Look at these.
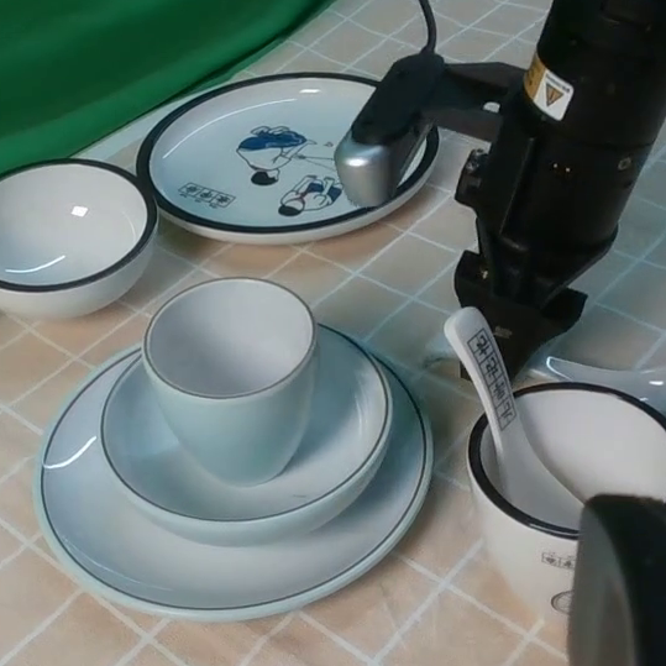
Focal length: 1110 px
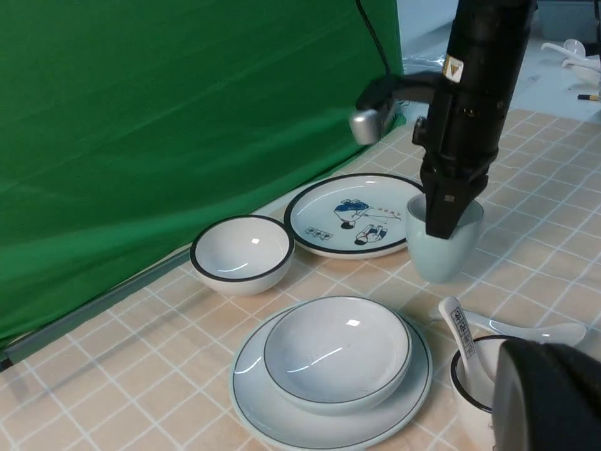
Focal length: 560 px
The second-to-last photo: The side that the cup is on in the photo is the left.
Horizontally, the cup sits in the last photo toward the right.
